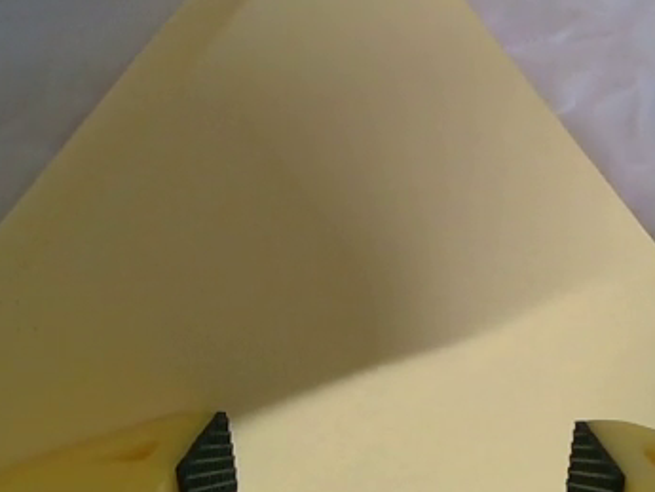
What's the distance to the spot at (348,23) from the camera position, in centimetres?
10.4 cm.
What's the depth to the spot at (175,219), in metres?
0.099 m.
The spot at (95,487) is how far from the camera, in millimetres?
76 mm.
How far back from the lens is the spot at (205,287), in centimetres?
10.3 cm.
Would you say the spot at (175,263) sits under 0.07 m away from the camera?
Nope.
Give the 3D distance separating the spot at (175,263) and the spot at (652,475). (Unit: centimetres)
6.2 cm.
